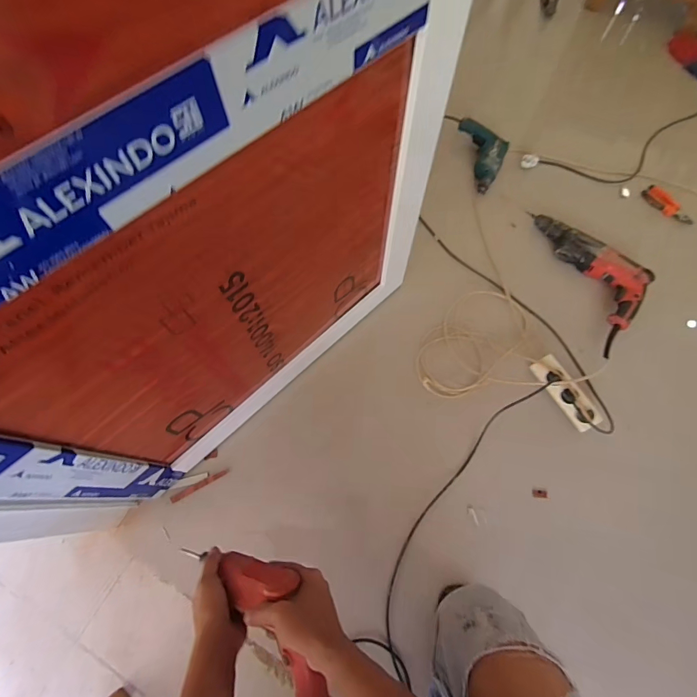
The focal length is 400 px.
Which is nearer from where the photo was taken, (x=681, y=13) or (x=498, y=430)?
(x=498, y=430)

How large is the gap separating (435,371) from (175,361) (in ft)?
2.048

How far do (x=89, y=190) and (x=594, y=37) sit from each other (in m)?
2.220

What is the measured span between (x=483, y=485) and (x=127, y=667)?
839 mm

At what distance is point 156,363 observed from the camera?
545 millimetres

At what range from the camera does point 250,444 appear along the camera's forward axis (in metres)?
0.923

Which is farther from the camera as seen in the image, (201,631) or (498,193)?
(498,193)

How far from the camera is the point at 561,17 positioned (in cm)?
164.7

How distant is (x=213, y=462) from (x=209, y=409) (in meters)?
0.200

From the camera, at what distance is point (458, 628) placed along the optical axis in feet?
1.554

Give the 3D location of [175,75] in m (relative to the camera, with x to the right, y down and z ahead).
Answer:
(-0.128, -0.203, 0.293)

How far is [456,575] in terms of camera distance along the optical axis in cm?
84.9

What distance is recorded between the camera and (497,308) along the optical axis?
1.039 m

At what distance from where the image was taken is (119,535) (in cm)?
86.4

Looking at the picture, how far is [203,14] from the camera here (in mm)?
285

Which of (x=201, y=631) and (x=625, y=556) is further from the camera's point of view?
(x=625, y=556)

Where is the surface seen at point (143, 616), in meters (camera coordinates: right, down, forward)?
(-0.434, 0.569, 0.838)

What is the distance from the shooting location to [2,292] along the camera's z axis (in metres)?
0.308

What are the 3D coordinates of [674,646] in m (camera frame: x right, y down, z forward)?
(0.888, 0.809, 1.076)

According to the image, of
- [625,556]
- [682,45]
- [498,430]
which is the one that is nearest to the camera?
[498,430]

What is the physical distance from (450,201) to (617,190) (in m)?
0.518

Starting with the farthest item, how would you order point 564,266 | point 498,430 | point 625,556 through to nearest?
1. point 625,556
2. point 564,266
3. point 498,430

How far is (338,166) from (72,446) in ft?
1.687
